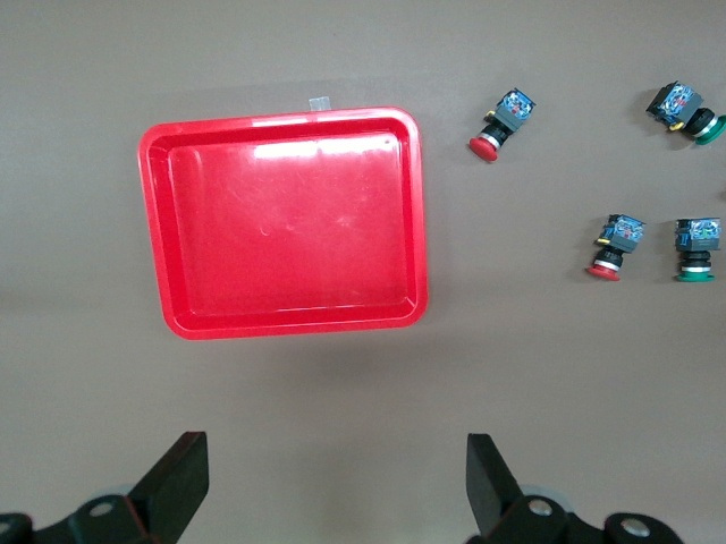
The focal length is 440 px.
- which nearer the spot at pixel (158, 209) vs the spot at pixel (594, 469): the spot at pixel (158, 209)
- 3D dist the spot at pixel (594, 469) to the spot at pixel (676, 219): 358 mm
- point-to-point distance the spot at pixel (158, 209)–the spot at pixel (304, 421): 333 mm
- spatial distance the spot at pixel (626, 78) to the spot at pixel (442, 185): 249 mm
